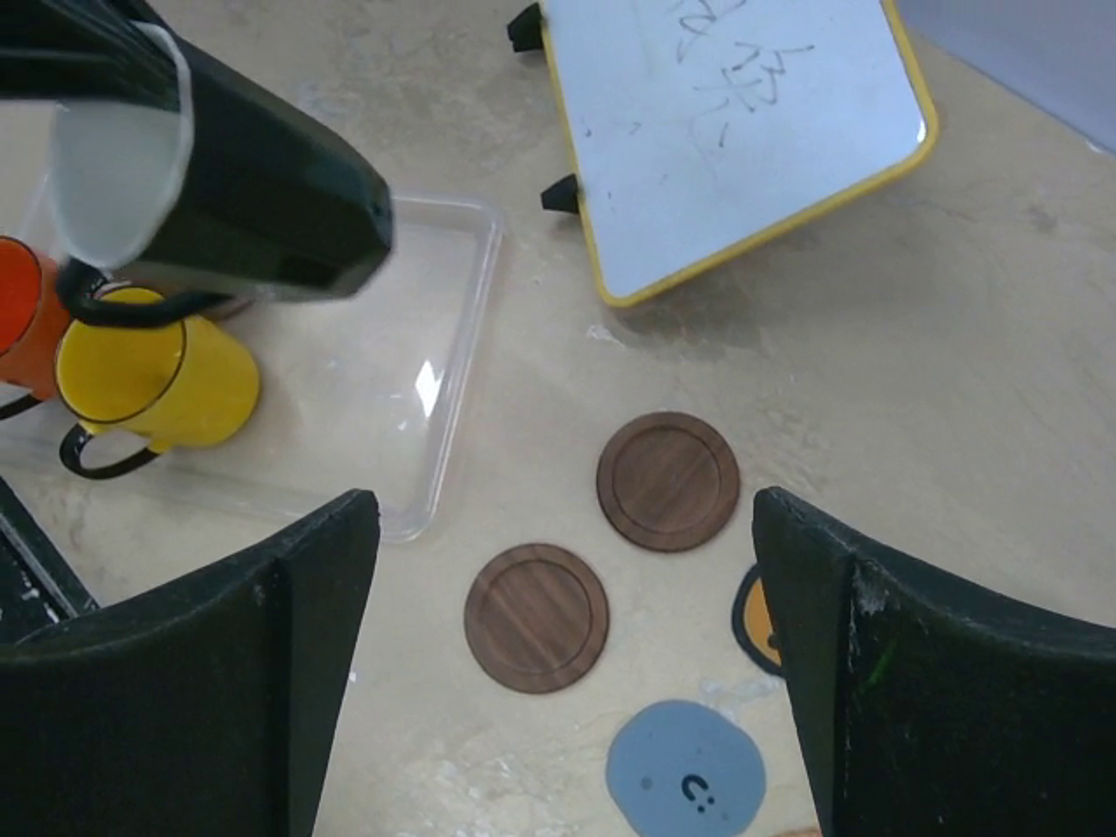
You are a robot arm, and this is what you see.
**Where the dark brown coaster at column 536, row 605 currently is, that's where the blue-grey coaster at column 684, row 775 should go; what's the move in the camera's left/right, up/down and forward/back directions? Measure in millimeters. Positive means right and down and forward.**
-88, -92, +29

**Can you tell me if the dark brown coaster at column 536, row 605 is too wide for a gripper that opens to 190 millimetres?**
No

